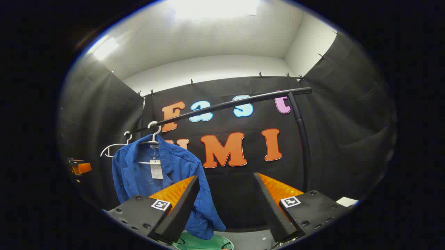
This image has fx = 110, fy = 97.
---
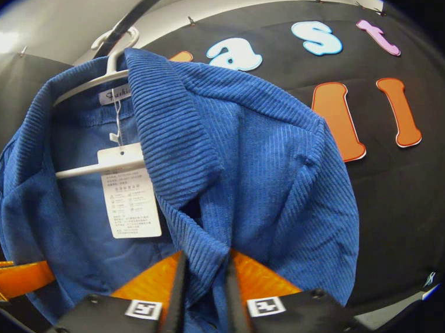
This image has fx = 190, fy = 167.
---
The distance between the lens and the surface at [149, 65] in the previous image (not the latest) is 211 cm.
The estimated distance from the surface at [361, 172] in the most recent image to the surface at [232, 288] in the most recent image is 69 cm.
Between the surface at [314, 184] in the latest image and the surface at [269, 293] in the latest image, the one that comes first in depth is the surface at [269, 293] in the latest image.
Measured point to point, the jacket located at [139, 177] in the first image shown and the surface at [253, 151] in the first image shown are 85 cm apart.
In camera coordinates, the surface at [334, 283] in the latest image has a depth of 13 cm.
